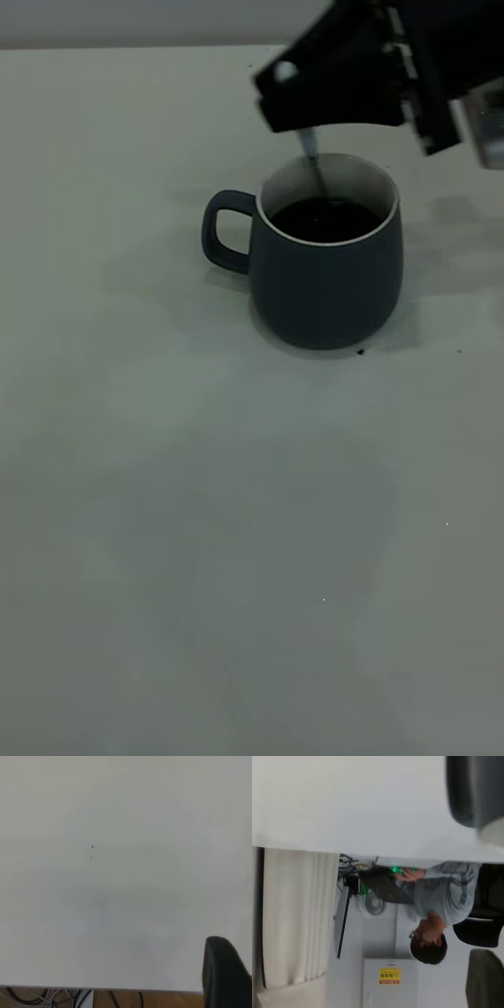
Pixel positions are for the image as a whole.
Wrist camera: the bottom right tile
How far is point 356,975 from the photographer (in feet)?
9.886

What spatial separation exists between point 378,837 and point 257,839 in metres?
0.241

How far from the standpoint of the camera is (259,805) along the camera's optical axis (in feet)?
1.328

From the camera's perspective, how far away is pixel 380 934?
303.7cm

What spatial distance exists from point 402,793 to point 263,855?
53.1cm

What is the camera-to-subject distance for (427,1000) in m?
3.063

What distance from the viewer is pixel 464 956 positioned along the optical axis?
308.3 cm

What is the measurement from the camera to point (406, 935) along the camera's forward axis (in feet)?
10.069

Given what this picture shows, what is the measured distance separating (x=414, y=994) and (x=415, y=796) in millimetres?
2962

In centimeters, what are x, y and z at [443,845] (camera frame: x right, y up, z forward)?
(12.4, 6.8, 60.7)

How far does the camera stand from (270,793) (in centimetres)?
36.0

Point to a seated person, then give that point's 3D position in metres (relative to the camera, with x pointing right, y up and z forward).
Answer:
(441, 898), at (0.346, -0.091, 1.743)

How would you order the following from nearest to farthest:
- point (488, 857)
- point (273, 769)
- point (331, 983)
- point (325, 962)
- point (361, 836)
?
point (273, 769), point (361, 836), point (488, 857), point (325, 962), point (331, 983)

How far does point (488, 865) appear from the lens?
226.6 cm

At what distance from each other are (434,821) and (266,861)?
1.459 feet

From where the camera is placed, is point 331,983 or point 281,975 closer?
point 281,975

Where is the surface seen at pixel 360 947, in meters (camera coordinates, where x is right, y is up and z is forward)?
(-0.161, -0.624, 3.017)

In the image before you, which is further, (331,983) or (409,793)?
(331,983)

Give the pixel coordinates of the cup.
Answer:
(493, 787)
